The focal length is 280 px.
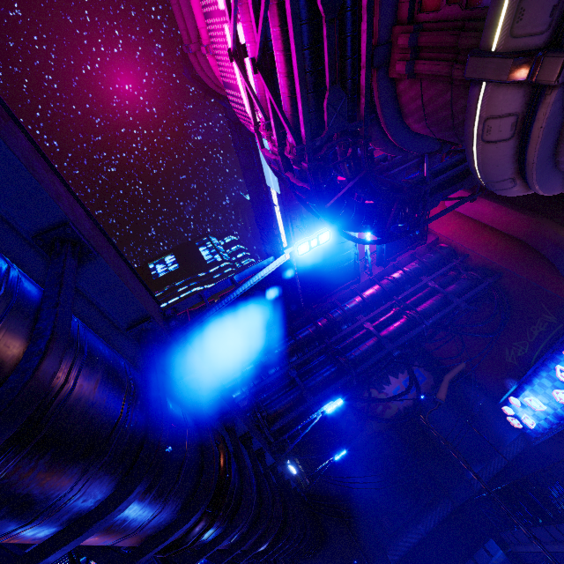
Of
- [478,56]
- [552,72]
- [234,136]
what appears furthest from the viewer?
[234,136]

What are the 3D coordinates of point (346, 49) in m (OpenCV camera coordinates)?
(1.79, -6.40, 7.77)

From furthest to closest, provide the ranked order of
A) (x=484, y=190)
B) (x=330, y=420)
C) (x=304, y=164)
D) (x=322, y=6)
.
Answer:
1. (x=330, y=420)
2. (x=484, y=190)
3. (x=304, y=164)
4. (x=322, y=6)

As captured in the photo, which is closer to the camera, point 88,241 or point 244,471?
point 88,241

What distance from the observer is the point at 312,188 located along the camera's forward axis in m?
9.32

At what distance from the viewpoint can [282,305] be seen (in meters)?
16.2

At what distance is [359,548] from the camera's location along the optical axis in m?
18.0

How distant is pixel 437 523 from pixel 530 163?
79.2ft

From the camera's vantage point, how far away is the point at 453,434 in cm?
2127

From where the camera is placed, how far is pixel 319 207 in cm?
993

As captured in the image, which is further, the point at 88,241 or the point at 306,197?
the point at 306,197

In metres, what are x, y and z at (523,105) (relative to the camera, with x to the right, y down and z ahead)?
(5.00, -3.66, 5.85)

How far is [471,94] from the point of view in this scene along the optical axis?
6.30 m

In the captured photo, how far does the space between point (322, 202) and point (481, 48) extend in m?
5.81

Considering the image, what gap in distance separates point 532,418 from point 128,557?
82.8 feet

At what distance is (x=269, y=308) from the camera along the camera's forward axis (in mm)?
15859

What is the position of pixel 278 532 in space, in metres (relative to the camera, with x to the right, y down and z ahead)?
(-0.09, 7.54, 8.48)

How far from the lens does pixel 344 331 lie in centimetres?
1595

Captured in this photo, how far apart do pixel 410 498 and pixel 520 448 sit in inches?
352

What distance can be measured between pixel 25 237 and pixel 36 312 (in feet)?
3.55

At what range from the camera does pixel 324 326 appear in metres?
16.7

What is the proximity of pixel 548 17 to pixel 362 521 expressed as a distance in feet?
85.3

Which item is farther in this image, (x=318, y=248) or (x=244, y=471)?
(x=318, y=248)
